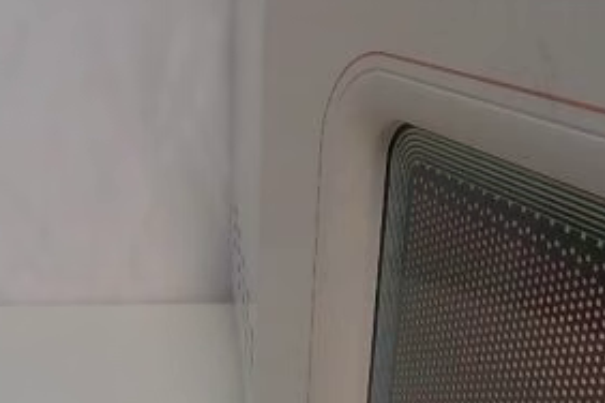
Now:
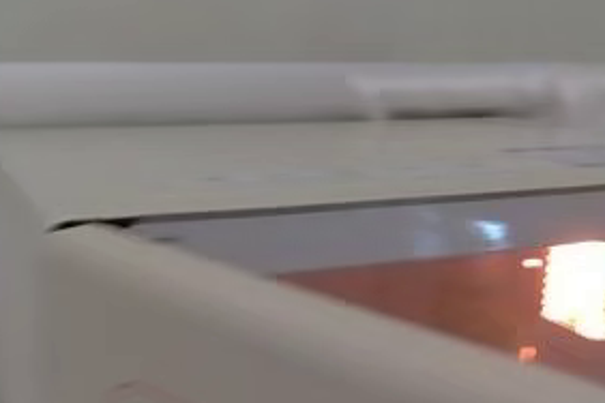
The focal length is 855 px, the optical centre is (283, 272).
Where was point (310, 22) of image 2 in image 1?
out of view
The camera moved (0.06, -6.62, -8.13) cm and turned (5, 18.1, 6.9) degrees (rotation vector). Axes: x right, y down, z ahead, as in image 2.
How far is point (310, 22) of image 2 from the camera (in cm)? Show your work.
Same point in image 1: out of view, so can't triangulate
Estimated depth: about 74.7 cm
